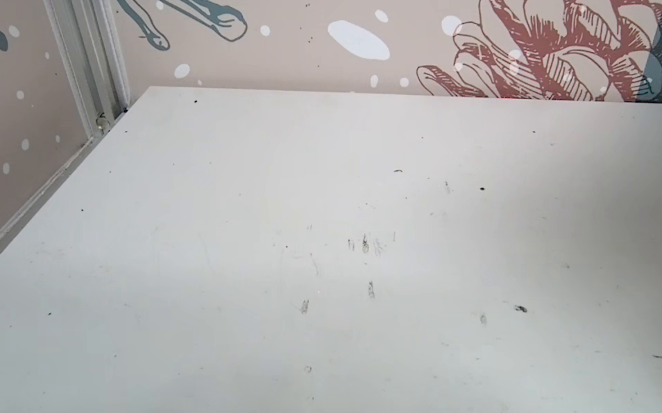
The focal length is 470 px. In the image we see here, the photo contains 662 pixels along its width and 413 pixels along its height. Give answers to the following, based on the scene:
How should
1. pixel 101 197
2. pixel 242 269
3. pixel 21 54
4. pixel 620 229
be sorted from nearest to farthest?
pixel 242 269 < pixel 620 229 < pixel 101 197 < pixel 21 54

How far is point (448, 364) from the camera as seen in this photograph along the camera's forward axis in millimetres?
240

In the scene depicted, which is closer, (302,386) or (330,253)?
(302,386)

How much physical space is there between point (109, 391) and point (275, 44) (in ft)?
1.12

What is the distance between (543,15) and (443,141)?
160 millimetres

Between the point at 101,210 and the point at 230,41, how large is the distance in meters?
0.22

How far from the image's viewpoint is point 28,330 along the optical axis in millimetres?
256

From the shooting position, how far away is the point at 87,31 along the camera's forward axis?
0.44 meters

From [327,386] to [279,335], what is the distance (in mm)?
38

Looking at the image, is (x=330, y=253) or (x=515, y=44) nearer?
(x=330, y=253)

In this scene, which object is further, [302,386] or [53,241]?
[53,241]

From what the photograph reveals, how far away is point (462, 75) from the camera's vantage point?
47.3 cm

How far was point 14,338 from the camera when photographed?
25.3 cm

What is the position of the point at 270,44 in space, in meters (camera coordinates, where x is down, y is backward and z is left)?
(-0.156, -0.470, 0.063)

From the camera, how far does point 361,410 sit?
223 millimetres

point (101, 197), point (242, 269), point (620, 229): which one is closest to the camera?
point (242, 269)

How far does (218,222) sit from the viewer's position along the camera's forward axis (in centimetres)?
32.3

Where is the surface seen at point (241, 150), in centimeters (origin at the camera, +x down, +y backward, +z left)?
(-4.5, -39.4, 7.7)

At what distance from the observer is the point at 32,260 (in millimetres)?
296

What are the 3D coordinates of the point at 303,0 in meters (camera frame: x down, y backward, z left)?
(-0.188, -0.445, 0.027)

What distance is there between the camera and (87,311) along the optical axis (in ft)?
0.87

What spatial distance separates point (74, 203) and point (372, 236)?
0.22m

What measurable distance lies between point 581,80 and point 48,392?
0.50 m
